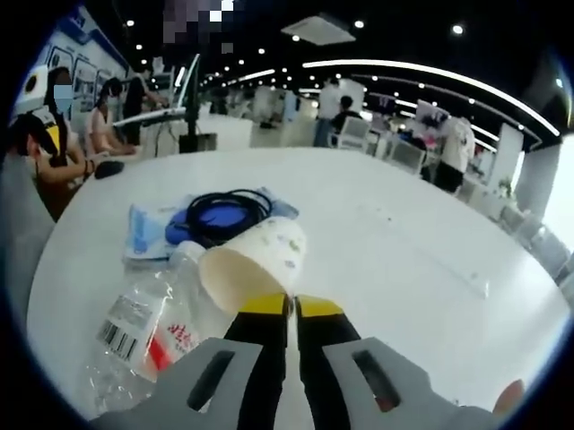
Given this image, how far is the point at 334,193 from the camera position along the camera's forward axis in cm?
38.2

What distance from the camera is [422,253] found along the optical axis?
0.236 meters

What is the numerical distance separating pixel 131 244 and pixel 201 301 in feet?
0.330

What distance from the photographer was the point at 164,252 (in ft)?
0.519

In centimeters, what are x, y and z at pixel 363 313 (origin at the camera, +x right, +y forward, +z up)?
(6.5, 14.6, -9.4)

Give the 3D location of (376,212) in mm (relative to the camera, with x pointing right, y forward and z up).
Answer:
(158, 332, -3)

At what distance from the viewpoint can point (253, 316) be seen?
81mm

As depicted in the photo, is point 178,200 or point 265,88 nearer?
point 178,200

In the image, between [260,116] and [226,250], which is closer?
[226,250]

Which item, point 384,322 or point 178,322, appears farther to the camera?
point 384,322

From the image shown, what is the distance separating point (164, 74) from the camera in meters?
2.792

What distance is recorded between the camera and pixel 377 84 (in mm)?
3877

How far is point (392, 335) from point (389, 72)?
18.480 ft

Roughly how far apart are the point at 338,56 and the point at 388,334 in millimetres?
5145

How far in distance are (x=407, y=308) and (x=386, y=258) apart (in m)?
0.080

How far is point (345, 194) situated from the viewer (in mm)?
384

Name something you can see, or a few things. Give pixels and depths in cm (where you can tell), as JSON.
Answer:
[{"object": "clear bottle", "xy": [143, 336]}, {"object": "black cable", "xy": [220, 215]}, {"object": "white paper cup", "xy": [254, 260], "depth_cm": 10.8}, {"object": "table", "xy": [404, 242], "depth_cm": 25.7}, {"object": "blue bag", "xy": [149, 228], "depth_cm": 18.1}]

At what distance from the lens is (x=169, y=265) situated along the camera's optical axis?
0.152 metres
